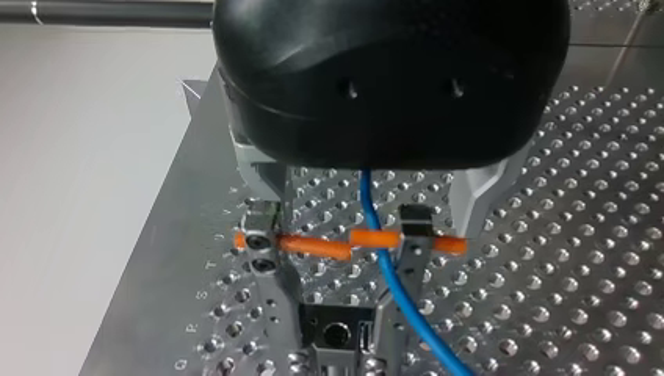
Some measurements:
How far into the scene is the spot at pixel (531, 337), counting from the camera? I need it in centimeters. Digits only.
=> 24.5
How far into the scene is the spot at pixel (25, 238), counting from the camera? I need it in centimeters. Digits only.
=> 29.6
How far into the scene is the spot at pixel (531, 185), counting from the camera? I need it in centimeters. Digits only.
=> 31.8
